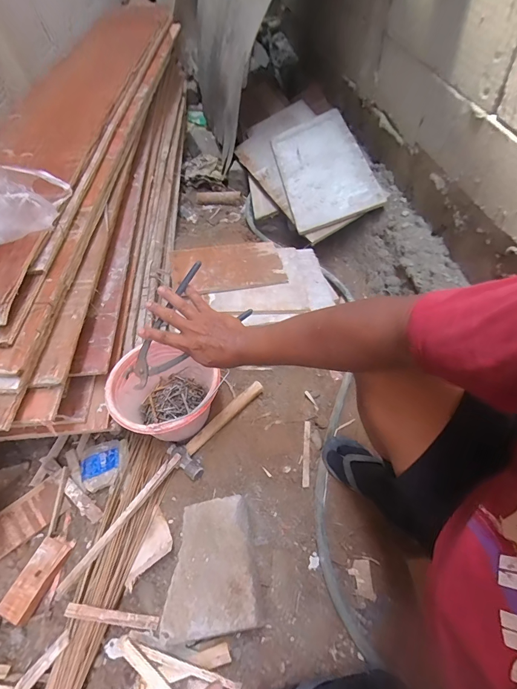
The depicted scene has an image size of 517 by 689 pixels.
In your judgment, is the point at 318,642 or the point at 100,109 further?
the point at 100,109

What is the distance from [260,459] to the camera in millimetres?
838

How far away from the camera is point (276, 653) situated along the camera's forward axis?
61.9 cm

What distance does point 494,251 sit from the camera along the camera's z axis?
0.810m

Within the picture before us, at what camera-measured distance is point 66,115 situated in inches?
44.39

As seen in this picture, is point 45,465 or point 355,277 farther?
point 355,277

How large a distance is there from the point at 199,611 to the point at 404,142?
1349mm

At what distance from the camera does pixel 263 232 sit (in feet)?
5.033

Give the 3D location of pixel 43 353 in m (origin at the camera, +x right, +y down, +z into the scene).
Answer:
(-0.449, 0.018, 0.712)

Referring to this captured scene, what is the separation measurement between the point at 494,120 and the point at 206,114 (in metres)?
2.017

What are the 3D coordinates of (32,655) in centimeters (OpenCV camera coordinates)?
(-42.3, 58.3, 63.9)

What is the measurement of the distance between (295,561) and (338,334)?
0.562 meters

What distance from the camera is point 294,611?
0.654 m

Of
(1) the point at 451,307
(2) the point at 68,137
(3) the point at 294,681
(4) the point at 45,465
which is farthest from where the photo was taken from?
(2) the point at 68,137

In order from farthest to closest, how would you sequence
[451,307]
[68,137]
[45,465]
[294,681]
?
[68,137] → [45,465] → [294,681] → [451,307]

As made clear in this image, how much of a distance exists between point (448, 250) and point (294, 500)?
824 millimetres

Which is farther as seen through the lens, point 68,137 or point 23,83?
point 23,83

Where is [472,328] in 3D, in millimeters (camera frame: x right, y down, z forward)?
(189, -14, 300)

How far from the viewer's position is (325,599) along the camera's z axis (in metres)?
0.675

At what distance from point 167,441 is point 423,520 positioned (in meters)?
0.600

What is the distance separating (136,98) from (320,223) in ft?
2.828

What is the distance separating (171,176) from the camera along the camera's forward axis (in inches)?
59.94

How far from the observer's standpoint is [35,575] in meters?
0.699
